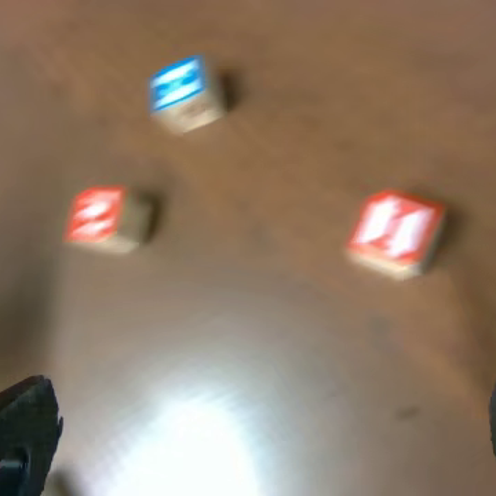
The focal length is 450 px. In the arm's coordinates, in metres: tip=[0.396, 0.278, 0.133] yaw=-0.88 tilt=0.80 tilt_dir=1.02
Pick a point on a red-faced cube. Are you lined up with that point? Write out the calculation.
Red-faced cube: pixel (396, 236)
Where the gripper would land if lowered straight down: (358, 400)
Offset right in the image ≈ 0.026 m
Offset up in the image ≈ 0.072 m
Image right, in the arm's axes = (cos(yaw), sin(yaw)) = (cos(-0.88), sin(-0.88)) = (0.637, -0.771)
Image up, in the arm's axes = (-sin(yaw), cos(yaw)) = (0.771, 0.637)
Move = offset right × image right + offset up × image up = 0.026 × (0.637, -0.771) + 0.072 × (0.771, 0.637) = (0.072, 0.026) m
New position = tip + move = (0.396, 0.278) + (0.072, 0.026) = (0.468, 0.304) m
Length of the move = √(0.072² + 0.026²) = 0.077 m
Lined up (within 0.02 m)? 0.077 ≥ 0.02, so no
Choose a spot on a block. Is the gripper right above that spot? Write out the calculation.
Block: pixel (186, 104)
Where the gripper would land if lowered straight down: (358, 400)
Offset right in the image ≈ -0.089 m
Offset up in the image ≈ 0.170 m
Image right, in the arm's axes = (cos(yaw), sin(yaw)) = (cos(-0.88), sin(-0.88)) = (0.637, -0.771)
Image up, in the arm's axes = (-sin(yaw), cos(yaw)) = (0.771, 0.637)
Move = offset right × image right + offset up × image up = -0.089 × (0.637, -0.771) + 0.170 × (0.771, 0.637) = (0.074, 0.177) m
New position = tip + move = (0.396, 0.278) + (0.074, 0.177) = (0.470, 0.455) m
Length of the move = √(0.074² + 0.177²) = 0.192 m
Lined up (within 0.02 m)? 0.192 ≥ 0.02, so no
